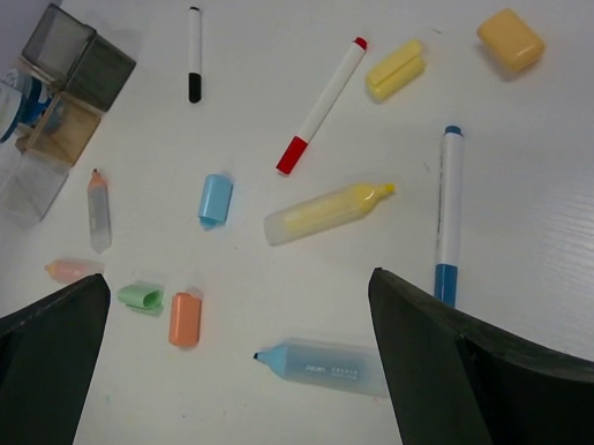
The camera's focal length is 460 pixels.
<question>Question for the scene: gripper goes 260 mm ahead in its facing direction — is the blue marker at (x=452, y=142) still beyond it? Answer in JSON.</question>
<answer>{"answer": false}</answer>
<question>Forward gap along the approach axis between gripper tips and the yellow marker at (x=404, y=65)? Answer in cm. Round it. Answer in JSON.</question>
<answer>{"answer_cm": 21}</answer>
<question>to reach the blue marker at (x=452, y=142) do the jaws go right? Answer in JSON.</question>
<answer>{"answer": true}</answer>
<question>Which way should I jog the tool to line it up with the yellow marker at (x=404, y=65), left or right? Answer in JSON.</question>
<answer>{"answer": "right"}</answer>
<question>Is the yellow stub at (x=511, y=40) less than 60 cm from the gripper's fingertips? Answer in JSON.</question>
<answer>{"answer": true}</answer>
